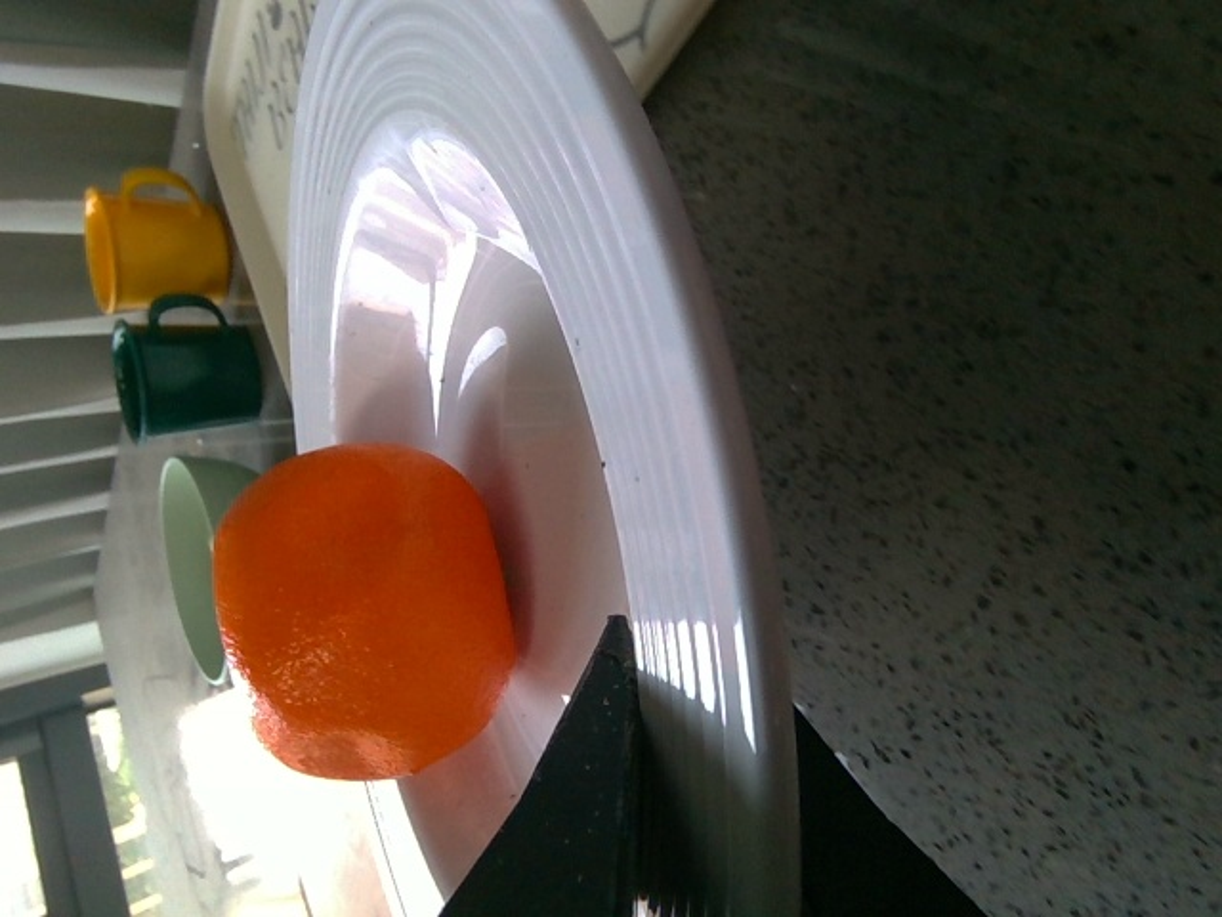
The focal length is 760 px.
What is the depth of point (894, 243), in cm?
15.4
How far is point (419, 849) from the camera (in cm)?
17.5
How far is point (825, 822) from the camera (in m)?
0.065
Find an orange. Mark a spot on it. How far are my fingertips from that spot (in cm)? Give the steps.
Where the fingertips would meet: pixel (671, 638), depth: about 10.0 cm
Orange: pixel (363, 610), depth: about 13.6 cm
Ahead = object depth - fingertip depth = 13.6 - 10.0 = 3.6 cm
Right of the fingertips: about -5.2 cm
Down from the fingertips: about 0.3 cm
Distance = sqrt(ahead^2 + right^2 + down^2) = sqrt(3.6^2 + (-5.2)^2 + 0.3^2) = 6.3 cm
